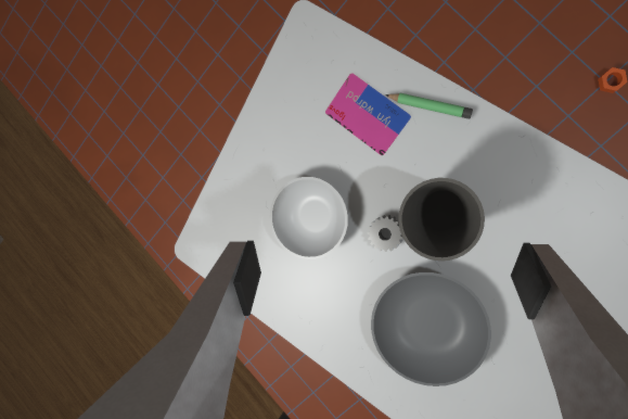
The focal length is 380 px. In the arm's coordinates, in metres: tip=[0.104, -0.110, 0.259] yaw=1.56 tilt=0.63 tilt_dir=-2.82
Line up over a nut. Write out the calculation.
Nut: pixel (616, 73)
Spot straight below the gripper: (429, 204)
Offset right in the picture ~ 0.170 m
Offset up in the picture ~ 0.127 m
Picture right, in the arm's axes = (cos(yaw), sin(yaw)) = (cos(1.56), sin(1.56)) = (0.011, 1.000)
Picture up, in the arm's axes = (-sin(yaw), cos(yaw)) = (-1.000, 0.011)
Move = offset right * picture right + offset up * picture up = 0.170 * (0.011, 1.000) + 0.127 * (-1.000, 0.011) = (-0.125, 0.171) m
New position = tip + move = (0.104, -0.110) + (-0.125, 0.171) = (-0.021, 0.061) m
Distance to move = sqrt((-0.125)**2 + 0.171**2) = 0.212 m
Lined up already (within 0.02 m)? 0.212 >= 0.02, so no
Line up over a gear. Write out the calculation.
Gear: pixel (380, 238)
Spot straight below the gripper: (429, 204)
Offset right in the picture ~ -0.052 m
Offset up in the picture ~ -0.039 m
Picture right, in the arm's axes = (cos(yaw), sin(yaw)) = (cos(1.56), sin(1.56)) = (0.011, 1.000)
Picture up, in the arm's axes = (-sin(yaw), cos(yaw)) = (-1.000, 0.011)
Move = offset right * picture right + offset up * picture up = -0.052 * (0.011, 1.000) + (-0.039) * (-1.000, 0.011) = (0.038, -0.052) m
New position = tip + move = (0.104, -0.110) + (0.038, -0.052) = (0.142, -0.162) m
Distance to move = sqrt(0.038**2 + (-0.052)**2) = 0.064 m
Lined up already (within 0.02 m)? 0.064 >= 0.02, so no
